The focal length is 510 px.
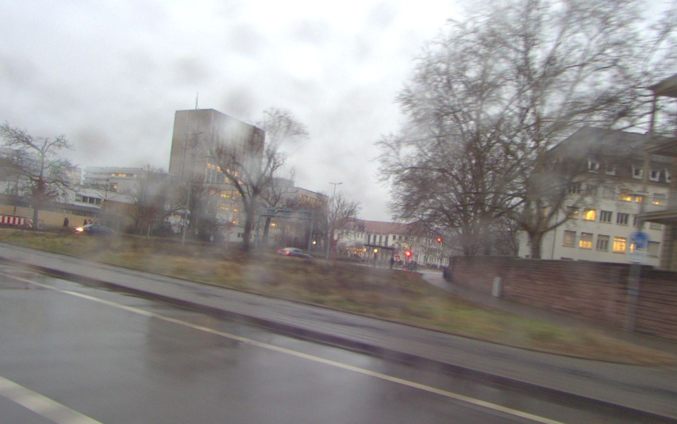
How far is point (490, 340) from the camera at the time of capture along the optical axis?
11.0m

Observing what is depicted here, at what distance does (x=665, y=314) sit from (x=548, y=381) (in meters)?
11.3

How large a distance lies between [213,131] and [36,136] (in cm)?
1337

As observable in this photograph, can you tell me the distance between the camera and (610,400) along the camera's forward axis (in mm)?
7338

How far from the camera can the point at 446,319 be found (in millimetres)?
13188

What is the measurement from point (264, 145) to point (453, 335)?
93.6 ft

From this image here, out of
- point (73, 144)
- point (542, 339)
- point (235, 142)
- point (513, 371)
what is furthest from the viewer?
point (235, 142)

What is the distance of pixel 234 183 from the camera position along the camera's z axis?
123ft

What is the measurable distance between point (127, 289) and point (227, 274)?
5067 millimetres

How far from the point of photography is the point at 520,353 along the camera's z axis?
397 inches

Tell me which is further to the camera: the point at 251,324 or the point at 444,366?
the point at 251,324

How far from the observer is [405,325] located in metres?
12.0

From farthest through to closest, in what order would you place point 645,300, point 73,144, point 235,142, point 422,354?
point 235,142, point 73,144, point 645,300, point 422,354

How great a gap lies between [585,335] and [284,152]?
29.3m

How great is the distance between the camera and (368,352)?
9146mm

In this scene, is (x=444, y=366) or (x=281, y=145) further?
(x=281, y=145)

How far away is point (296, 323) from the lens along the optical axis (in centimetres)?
1058

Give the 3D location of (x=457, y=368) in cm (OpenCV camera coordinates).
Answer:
(198, 250, 834)

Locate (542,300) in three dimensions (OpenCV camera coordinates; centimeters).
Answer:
(957, 398, 2380)

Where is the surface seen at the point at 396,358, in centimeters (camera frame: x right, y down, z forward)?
(103, 249, 888)

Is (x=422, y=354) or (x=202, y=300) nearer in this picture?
(x=422, y=354)

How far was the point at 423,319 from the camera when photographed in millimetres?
13221

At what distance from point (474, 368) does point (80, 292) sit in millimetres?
8837
